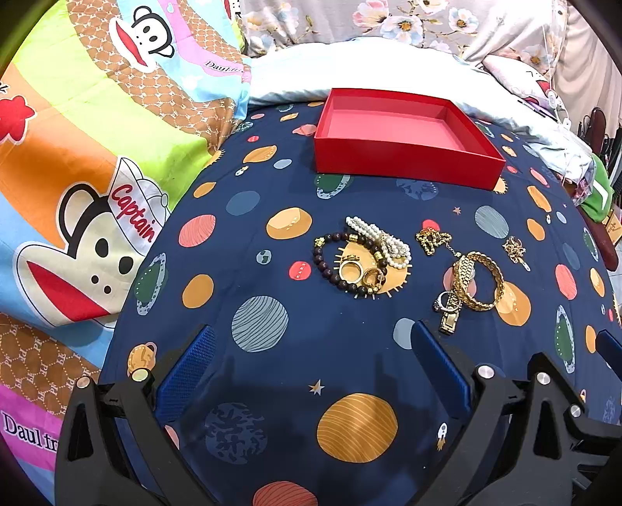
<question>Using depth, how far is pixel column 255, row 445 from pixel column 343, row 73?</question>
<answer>712 mm.</answer>
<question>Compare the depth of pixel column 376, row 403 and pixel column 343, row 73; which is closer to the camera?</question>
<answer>Pixel column 376, row 403.</answer>
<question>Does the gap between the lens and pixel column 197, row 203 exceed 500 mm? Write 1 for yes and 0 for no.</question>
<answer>0</answer>
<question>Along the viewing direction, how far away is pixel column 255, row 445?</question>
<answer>122 mm.</answer>
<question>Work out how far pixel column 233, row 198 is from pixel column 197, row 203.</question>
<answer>52 mm.</answer>
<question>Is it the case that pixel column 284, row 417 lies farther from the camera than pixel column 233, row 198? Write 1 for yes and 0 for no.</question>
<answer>0</answer>
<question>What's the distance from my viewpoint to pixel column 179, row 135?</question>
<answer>298 mm.</answer>
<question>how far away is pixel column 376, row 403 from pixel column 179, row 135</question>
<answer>412 mm.</answer>
